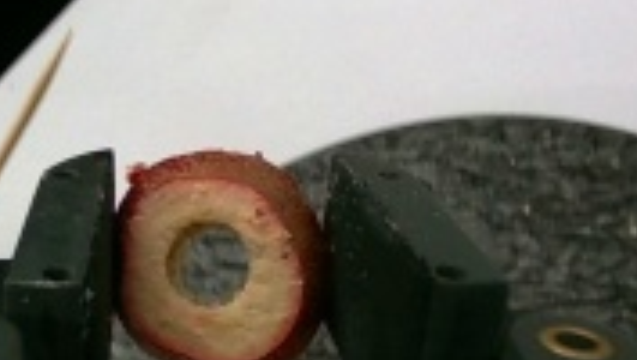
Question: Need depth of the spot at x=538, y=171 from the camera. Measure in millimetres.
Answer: 220

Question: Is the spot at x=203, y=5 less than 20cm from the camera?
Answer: no

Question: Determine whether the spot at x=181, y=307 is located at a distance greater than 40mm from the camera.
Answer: yes

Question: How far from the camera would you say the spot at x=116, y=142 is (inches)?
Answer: 15.0

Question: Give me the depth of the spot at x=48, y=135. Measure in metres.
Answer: 0.427

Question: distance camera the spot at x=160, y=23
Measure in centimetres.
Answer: 45.7

